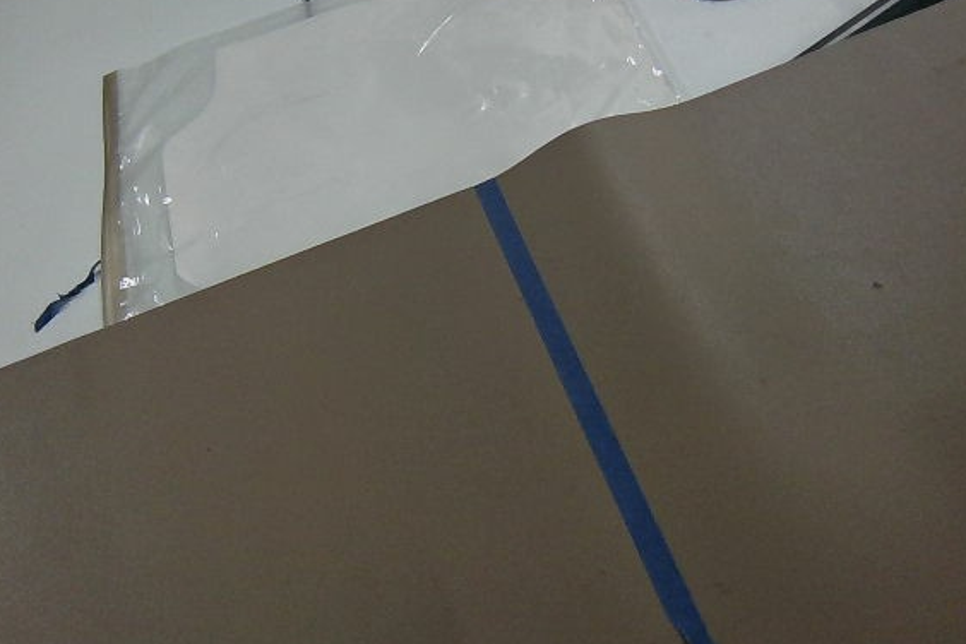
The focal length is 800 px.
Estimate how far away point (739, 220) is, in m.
0.33
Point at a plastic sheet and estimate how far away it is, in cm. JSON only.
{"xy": [297, 127], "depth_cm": 53.3}
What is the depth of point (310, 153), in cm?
52.0
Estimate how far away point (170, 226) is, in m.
0.51
